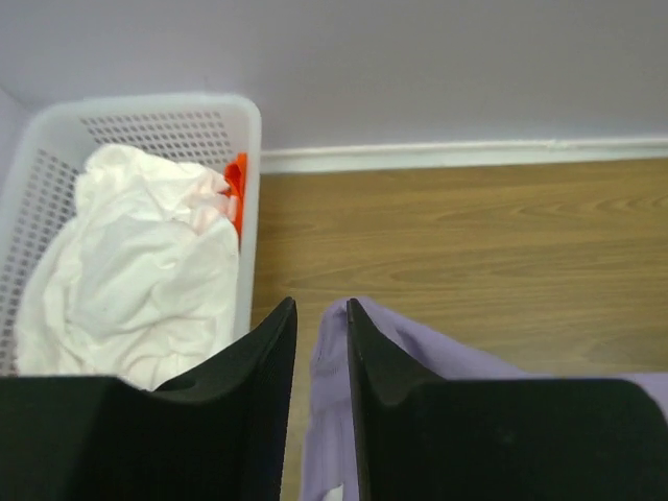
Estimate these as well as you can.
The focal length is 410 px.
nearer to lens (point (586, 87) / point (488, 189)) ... point (586, 87)
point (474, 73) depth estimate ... 41 cm
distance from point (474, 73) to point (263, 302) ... 33 cm
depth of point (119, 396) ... 4 cm
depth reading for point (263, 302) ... 47 cm
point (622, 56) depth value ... 39 cm
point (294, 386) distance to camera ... 44 cm
